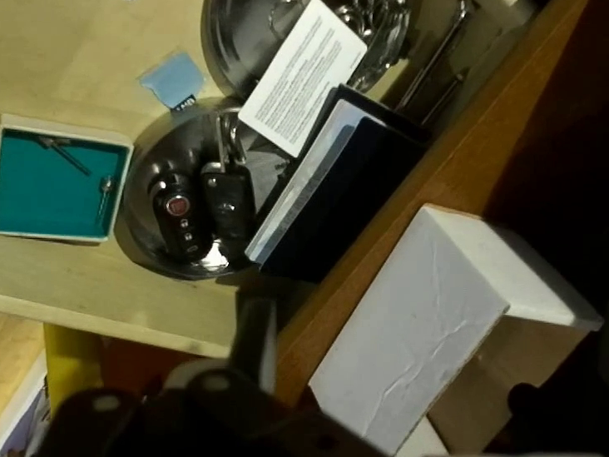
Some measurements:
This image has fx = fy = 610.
What's the depth to the teal-lined box near <51, 179>? In cm, please. -> Roughly 37.2 centimetres.
Compute the depth of the spot at <517, 196> in camera coordinates. In cm, please. -> Roughly 36.2 centimetres.
Less than 94 centimetres from the camera: is that where the dark booklet near <338, 184> is? Return a boolean. -> True
Work out how far the white card near <304, 76> is from the camera's viewpoint. In cm, please. -> Roughly 38.3 centimetres.
How much depth separates the spot at <215, 398> from the spot at <463, 199>? In cm, please. -> Roughly 23.7 centimetres.
